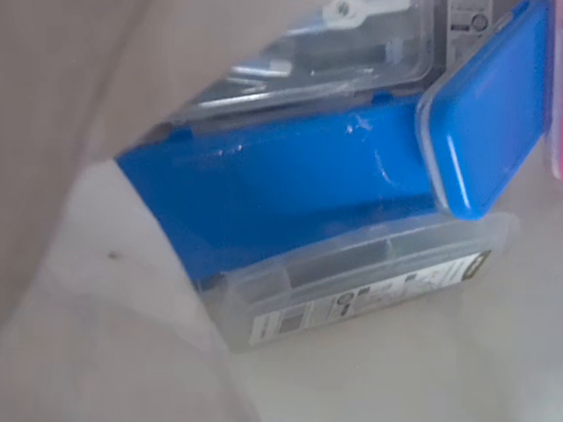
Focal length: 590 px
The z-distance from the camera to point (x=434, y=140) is 221 millimeters.
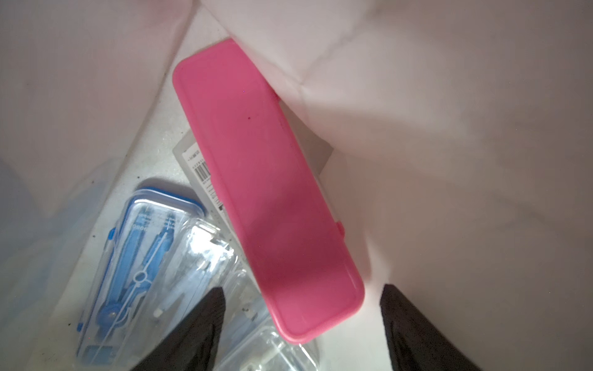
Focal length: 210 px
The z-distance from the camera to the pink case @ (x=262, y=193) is 98 millimeters.
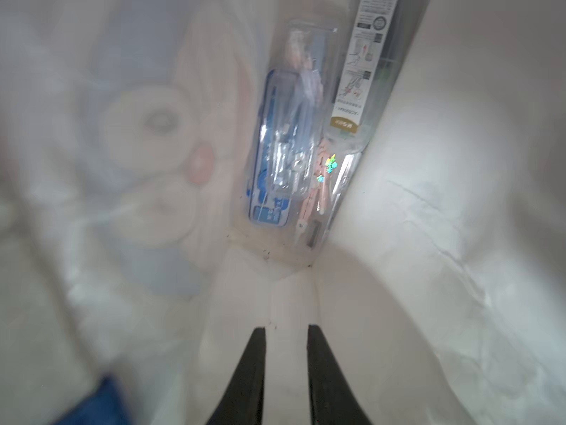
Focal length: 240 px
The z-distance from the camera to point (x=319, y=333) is 91 millimeters.
